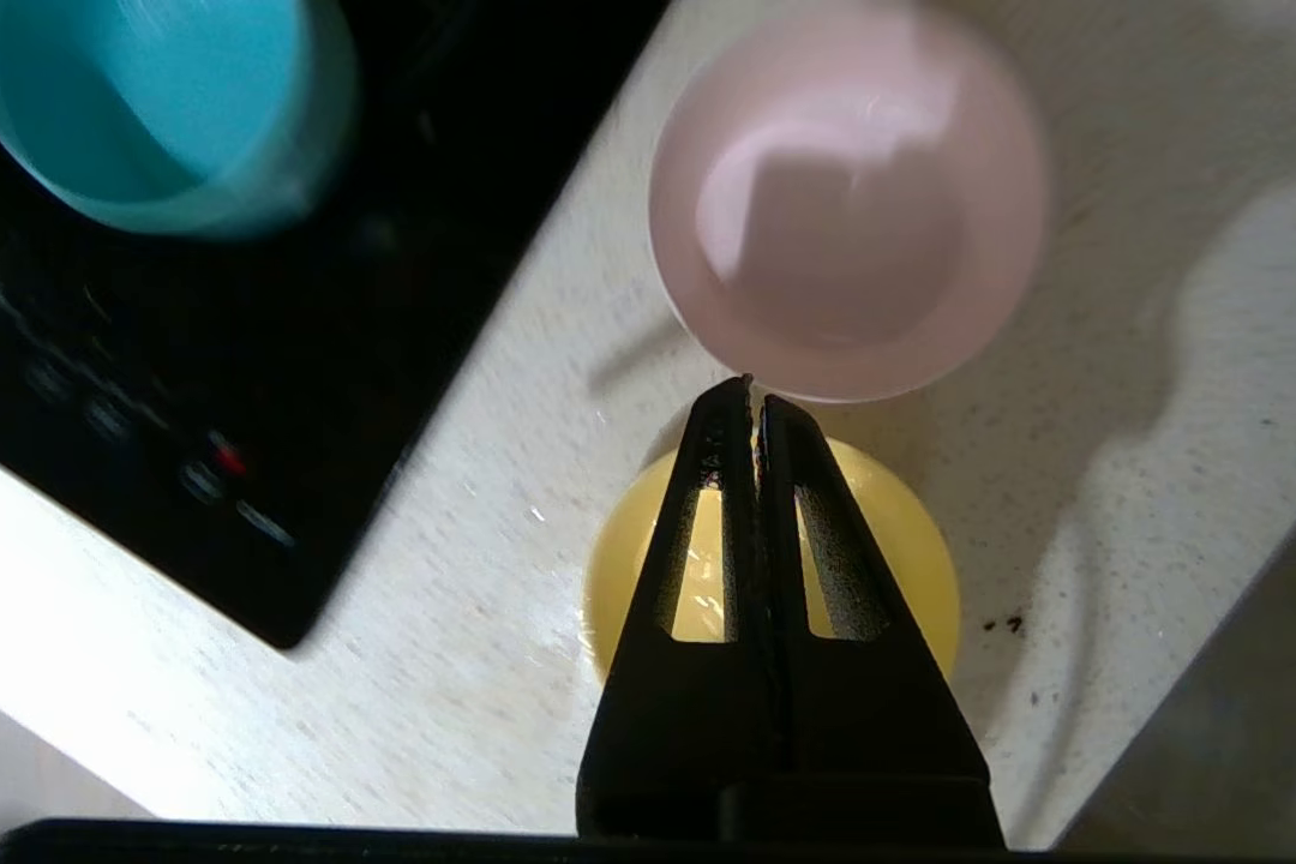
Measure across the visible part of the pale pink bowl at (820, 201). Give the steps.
Real size ≈ 12.8 cm
Endpoints: (651, 201), (1048, 201)
Size in the image = 1048 - 651 = 397 px
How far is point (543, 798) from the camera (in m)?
0.314
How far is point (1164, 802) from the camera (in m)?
0.524
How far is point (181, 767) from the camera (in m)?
0.333
